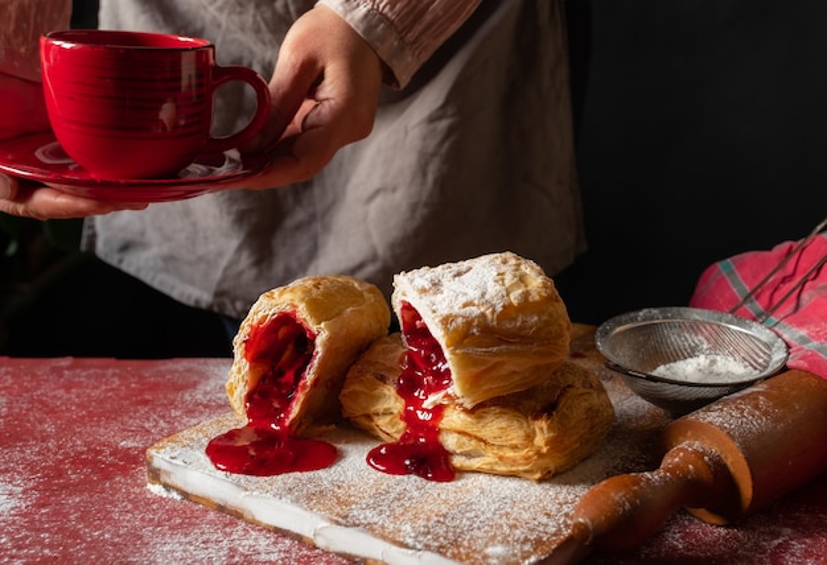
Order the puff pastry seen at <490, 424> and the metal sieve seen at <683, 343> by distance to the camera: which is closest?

The puff pastry.

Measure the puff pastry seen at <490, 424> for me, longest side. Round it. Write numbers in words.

Twelve centimetres.

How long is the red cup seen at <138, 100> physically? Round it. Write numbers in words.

Nine centimetres.

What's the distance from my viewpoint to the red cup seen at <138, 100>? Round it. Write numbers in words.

Sixty-seven centimetres.

